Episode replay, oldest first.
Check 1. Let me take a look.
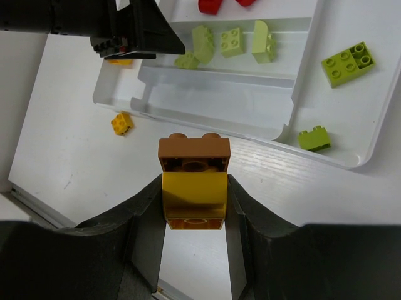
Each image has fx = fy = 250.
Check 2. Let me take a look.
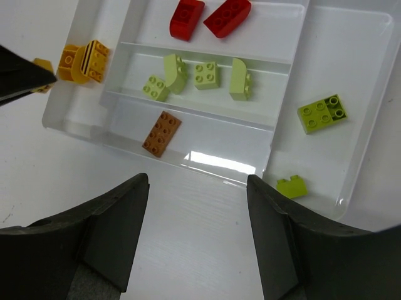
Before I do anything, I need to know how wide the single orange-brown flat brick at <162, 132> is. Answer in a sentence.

The breadth of the single orange-brown flat brick at <162, 132> is about 0.034 meters.

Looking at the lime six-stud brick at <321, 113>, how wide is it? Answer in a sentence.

The physical width of the lime six-stud brick at <321, 113> comes out to 0.033 meters.

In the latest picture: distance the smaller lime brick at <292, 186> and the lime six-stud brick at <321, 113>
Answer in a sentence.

The direct distance between the smaller lime brick at <292, 186> and the lime six-stud brick at <321, 113> works out to 0.094 meters.

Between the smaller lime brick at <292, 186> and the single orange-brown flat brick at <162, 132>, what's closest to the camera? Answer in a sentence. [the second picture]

Between the smaller lime brick at <292, 186> and the single orange-brown flat brick at <162, 132>, the lens is nearest to the smaller lime brick.

